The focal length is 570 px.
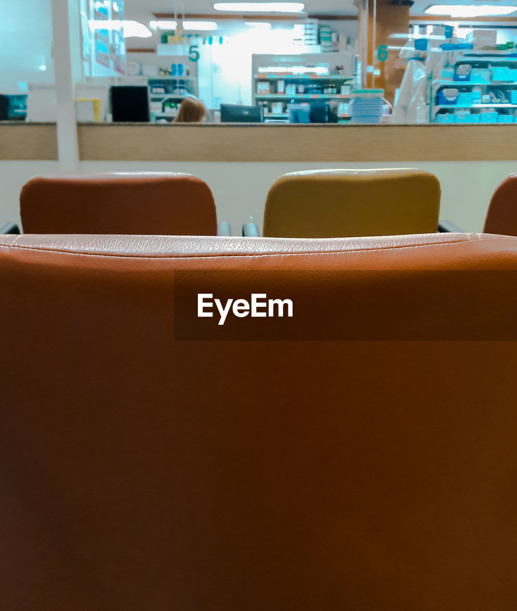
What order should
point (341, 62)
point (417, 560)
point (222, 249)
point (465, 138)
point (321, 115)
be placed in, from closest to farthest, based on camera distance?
1. point (222, 249)
2. point (417, 560)
3. point (465, 138)
4. point (321, 115)
5. point (341, 62)

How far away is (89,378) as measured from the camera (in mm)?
411

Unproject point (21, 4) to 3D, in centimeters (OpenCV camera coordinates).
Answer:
(-253, -322, 609)

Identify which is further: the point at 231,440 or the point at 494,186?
the point at 494,186

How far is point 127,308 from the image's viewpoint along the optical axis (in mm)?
383

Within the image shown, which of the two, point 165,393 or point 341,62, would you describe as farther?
point 341,62

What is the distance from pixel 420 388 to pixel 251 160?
10.2ft

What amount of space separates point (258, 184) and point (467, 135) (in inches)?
50.0

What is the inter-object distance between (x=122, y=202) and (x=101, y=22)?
2.78 meters

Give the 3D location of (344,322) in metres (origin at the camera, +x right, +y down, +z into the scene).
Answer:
(0.06, 0.01, 0.39)

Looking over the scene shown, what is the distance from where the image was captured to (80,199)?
5.42 feet

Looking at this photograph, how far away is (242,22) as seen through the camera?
10.1 m

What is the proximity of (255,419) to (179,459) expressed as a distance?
0.07 metres

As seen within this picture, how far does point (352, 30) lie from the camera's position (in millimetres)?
10226

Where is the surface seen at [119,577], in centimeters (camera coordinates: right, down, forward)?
(-12, 23, 48)

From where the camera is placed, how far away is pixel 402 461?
0.44 metres

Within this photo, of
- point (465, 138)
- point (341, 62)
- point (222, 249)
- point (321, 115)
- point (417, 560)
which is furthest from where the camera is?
point (341, 62)

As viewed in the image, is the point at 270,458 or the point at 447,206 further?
the point at 447,206

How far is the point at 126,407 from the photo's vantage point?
42 centimetres

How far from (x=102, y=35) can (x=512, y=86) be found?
20.1ft

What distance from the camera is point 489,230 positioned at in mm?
1588

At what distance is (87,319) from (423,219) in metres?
1.58

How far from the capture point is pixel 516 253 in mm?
383
